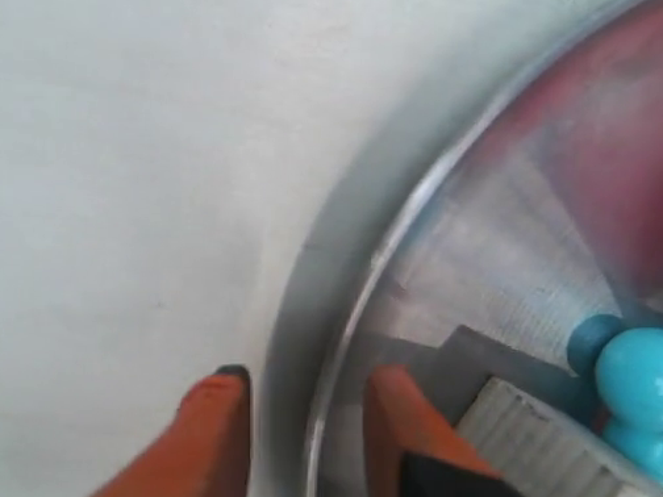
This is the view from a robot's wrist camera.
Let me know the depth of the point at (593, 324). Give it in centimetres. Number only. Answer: 21
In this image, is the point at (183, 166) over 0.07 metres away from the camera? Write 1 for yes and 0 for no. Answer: 1
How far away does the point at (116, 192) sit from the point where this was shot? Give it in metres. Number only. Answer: 0.13
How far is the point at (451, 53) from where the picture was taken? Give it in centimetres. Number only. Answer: 16
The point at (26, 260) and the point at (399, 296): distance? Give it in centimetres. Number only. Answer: 9
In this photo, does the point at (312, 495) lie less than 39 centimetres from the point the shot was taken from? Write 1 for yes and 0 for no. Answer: 1
